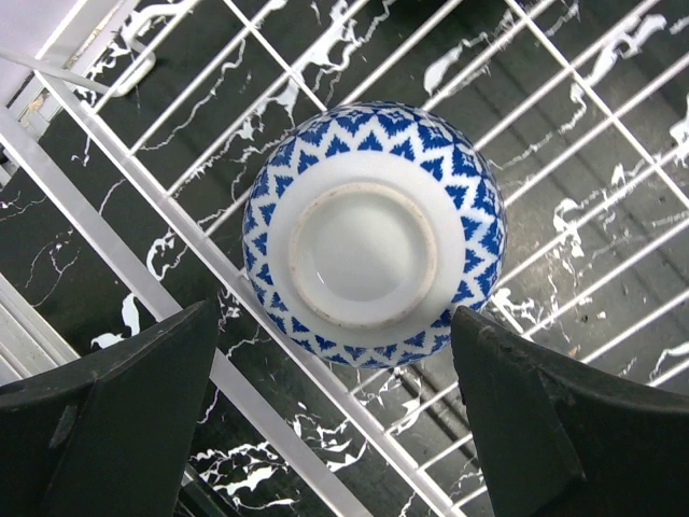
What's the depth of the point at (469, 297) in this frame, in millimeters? About 140 millimeters.
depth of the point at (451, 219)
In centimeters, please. About 13.0 centimeters from the camera.
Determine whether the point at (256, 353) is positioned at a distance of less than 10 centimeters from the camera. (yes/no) No
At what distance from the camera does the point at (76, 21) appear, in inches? Its depth is about 9.5 inches.
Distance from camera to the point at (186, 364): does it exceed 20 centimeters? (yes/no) No
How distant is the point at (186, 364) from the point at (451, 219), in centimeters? That's roughly 9.0 centimeters.
